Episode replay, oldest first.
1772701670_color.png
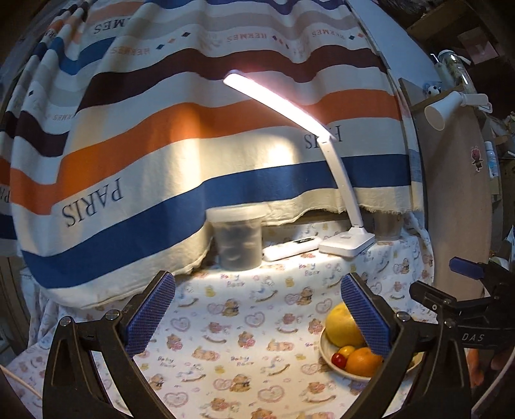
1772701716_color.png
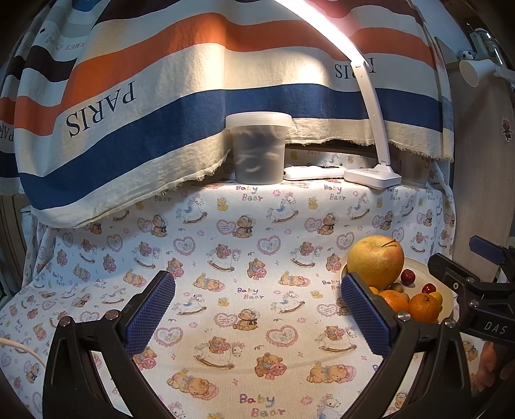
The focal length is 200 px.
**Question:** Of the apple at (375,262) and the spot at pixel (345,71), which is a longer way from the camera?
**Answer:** The spot at pixel (345,71)

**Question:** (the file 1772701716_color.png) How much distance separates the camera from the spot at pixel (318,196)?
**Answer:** 0.287 metres

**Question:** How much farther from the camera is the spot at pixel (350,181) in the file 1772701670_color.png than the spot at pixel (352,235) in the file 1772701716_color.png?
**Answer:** 0.049 metres

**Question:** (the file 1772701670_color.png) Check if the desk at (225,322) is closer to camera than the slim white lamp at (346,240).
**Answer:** Yes

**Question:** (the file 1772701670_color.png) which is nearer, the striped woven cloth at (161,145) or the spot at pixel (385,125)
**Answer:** The striped woven cloth at (161,145)

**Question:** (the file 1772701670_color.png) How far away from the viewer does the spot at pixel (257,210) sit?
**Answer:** 0.321 metres

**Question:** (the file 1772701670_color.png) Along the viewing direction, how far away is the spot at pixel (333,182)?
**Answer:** 0.412 metres

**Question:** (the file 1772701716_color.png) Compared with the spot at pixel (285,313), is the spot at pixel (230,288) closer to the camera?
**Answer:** No

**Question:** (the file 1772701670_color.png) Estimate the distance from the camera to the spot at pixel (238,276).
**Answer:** 0.310 metres

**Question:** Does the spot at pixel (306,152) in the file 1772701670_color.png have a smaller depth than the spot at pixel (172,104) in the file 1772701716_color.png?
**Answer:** No

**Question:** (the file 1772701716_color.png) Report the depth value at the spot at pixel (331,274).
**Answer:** 0.306 metres

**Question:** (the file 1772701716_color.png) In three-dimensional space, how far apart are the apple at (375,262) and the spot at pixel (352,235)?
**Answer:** 0.101 metres

